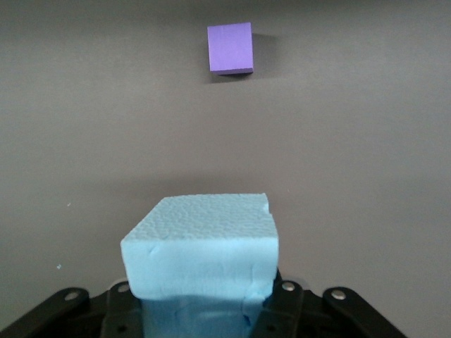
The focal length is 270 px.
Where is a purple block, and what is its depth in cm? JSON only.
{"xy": [230, 53], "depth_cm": 37.8}
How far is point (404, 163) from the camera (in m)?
0.440
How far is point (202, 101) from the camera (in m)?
0.458
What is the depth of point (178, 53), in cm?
44.3
